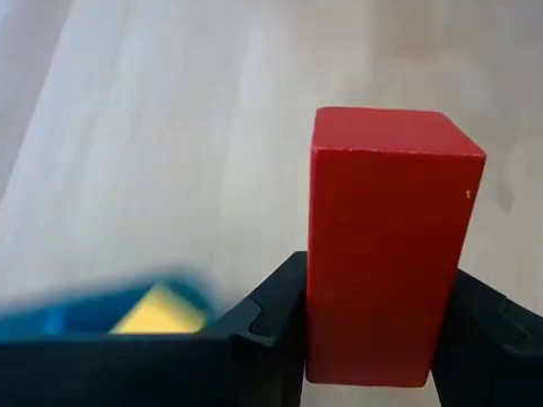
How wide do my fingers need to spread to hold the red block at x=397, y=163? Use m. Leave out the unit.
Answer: 0.029
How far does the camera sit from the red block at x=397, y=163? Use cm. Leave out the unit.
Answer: 6.1
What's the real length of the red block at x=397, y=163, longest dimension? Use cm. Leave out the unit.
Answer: 6.3
